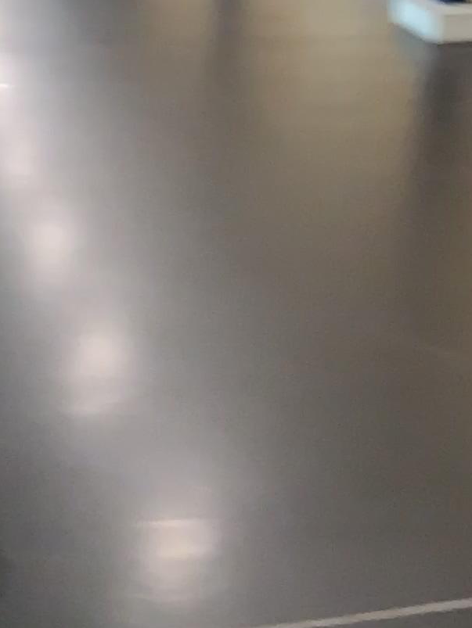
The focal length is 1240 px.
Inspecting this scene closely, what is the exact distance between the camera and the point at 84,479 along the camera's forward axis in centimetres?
276

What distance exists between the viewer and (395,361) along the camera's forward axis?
10.9ft

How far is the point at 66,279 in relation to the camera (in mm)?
3645

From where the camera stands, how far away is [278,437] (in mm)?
2967

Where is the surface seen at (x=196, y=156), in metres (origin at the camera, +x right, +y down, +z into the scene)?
(-0.15, -0.59, 4.60)

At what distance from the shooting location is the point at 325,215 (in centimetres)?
418

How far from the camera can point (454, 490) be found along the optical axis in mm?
2820

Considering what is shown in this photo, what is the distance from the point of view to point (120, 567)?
8.21 ft

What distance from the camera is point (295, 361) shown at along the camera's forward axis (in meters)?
3.30

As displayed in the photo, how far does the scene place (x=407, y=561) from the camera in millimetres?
2592
